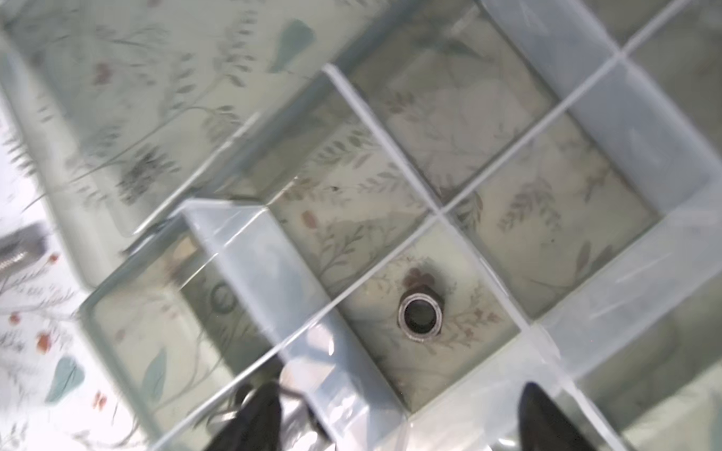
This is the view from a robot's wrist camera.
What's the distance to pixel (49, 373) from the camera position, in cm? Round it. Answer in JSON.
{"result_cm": 24}
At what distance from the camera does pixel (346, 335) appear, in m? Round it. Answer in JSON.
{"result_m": 0.18}
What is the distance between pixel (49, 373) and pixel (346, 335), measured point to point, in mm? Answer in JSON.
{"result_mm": 191}
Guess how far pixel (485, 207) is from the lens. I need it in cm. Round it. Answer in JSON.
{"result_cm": 17}
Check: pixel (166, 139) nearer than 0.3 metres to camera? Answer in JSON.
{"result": true}
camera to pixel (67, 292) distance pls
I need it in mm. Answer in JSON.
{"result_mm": 237}
